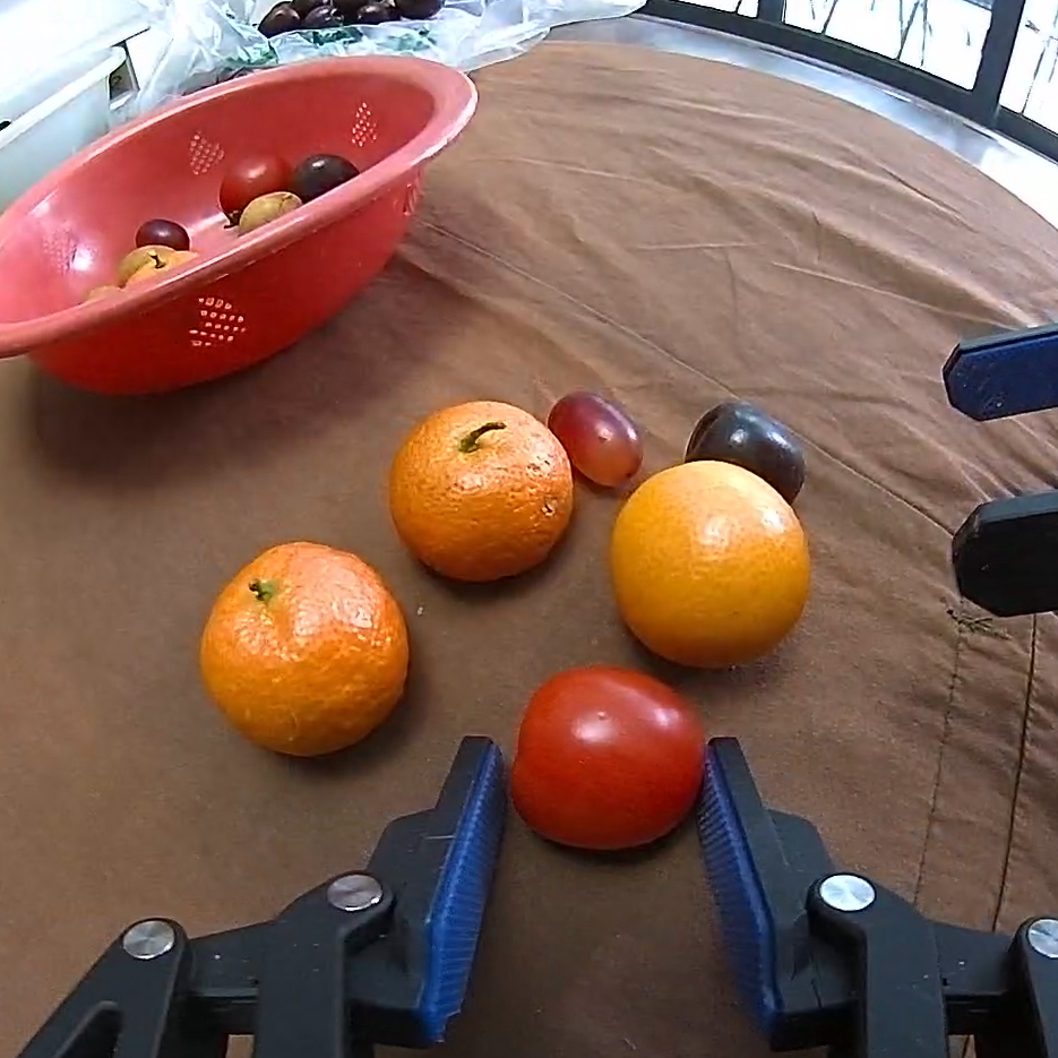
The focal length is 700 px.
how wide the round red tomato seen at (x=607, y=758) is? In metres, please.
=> 0.03 m
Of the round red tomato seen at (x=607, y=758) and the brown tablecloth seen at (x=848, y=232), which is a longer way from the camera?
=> the brown tablecloth
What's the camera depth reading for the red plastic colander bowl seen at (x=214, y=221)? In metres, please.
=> 0.24 m
